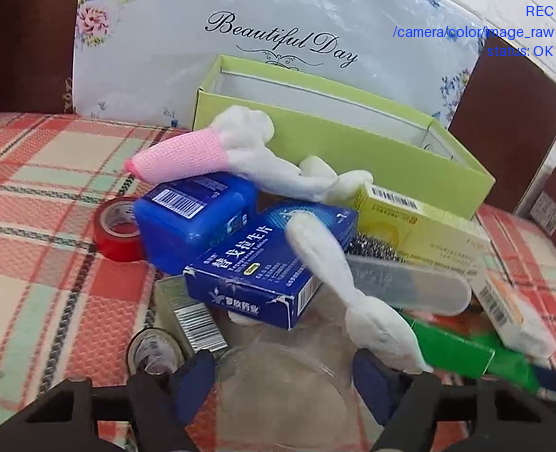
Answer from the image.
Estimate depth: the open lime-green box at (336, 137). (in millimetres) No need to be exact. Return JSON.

{"value_mm": 265}

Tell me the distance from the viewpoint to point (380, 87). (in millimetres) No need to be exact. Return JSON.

{"value_mm": 395}

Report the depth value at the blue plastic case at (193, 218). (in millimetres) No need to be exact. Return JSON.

{"value_mm": 182}

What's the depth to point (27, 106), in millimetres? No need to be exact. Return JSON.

{"value_mm": 362}

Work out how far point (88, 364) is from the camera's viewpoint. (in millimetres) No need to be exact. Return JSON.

{"value_mm": 155}

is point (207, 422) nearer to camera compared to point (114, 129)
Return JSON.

{"value": true}

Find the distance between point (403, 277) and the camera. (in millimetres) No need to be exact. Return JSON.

{"value_mm": 195}

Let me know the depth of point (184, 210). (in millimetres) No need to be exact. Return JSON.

{"value_mm": 186}

